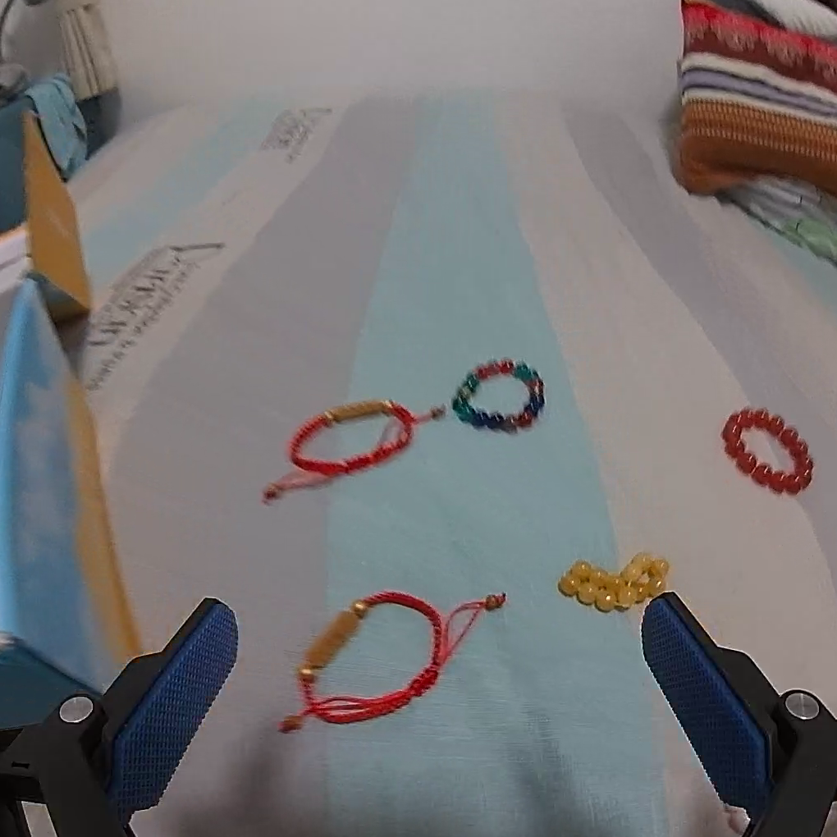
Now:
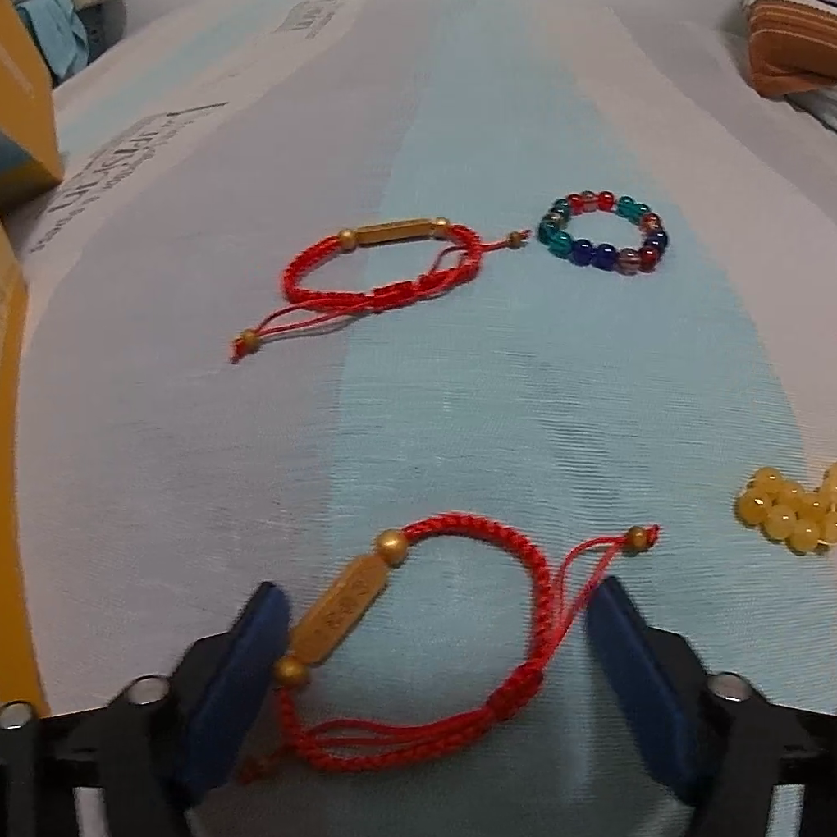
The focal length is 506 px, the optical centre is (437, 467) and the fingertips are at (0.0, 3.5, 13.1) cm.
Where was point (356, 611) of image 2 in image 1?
[342, 640]
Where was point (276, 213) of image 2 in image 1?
[278, 387]
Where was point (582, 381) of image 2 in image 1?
[469, 513]
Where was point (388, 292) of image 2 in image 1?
[354, 462]
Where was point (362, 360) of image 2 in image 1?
[340, 505]
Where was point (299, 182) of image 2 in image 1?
[292, 356]
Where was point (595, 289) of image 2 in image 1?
[487, 446]
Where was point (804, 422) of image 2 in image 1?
[620, 528]
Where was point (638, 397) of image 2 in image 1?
[503, 521]
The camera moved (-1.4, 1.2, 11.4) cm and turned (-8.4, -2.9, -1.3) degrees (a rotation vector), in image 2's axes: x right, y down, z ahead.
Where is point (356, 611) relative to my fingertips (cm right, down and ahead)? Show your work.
Same point in image 1: (342, 640)
Lens distortion: too large to triangulate
Depth ≈ 10.7 cm
Right of the camera ≈ -1.8 cm
Down from the camera ≈ 3.2 cm
From the fingertips = (right, down, depth) − fingertips = (-1.8, 3.2, 10.7) − (0.0, 3.5, 13.1) = (-1.8, -0.3, -2.4) cm
Is that point where the fingertips would close? yes
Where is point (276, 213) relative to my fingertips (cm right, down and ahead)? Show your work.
Same point in image 1: (278, 387)
Lens distortion: too large to triangulate
Depth ≈ 19.9 cm
Right of the camera ≈ -7.3 cm
Down from the camera ≈ -11.4 cm
From the fingertips = (right, down, depth) − fingertips = (-7.3, -11.4, 19.9) − (0.0, 3.5, 13.1) = (-7.3, -14.9, 6.8) cm
Is that point where the fingertips would close? no
